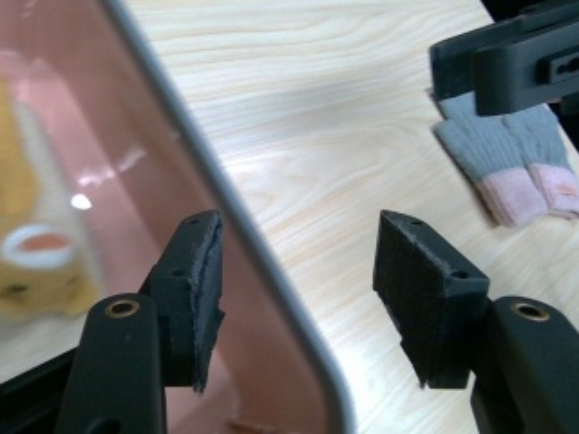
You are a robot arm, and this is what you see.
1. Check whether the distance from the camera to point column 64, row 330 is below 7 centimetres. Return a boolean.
False
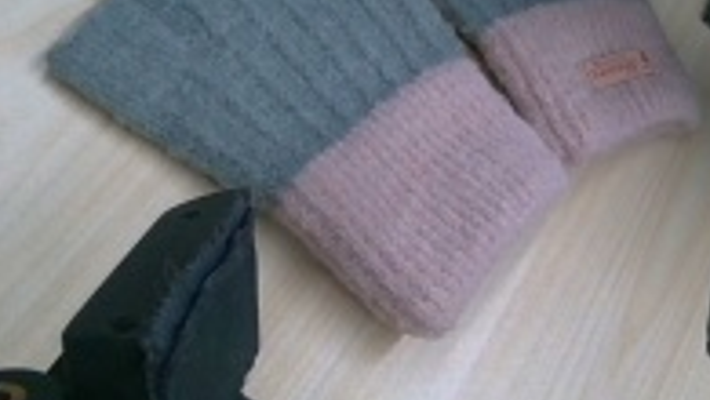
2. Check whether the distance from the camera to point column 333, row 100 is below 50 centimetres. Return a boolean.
True
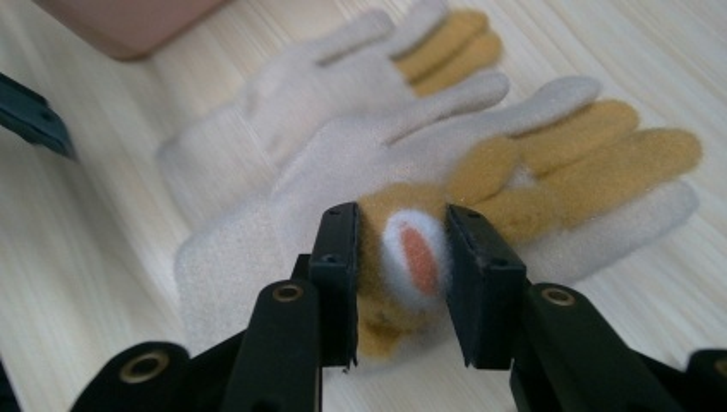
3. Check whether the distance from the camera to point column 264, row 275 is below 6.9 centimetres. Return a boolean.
False
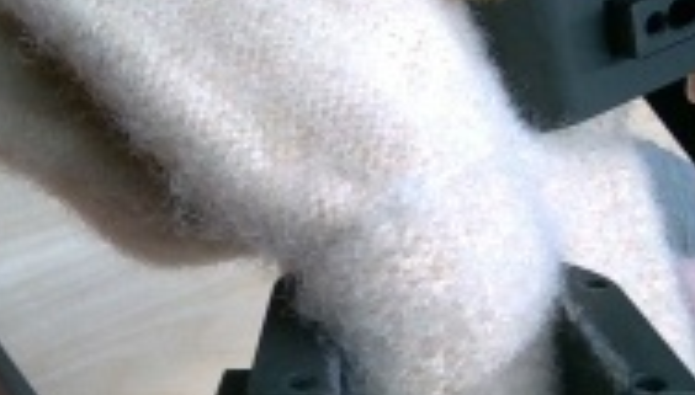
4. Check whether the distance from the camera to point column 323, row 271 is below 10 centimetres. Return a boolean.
True
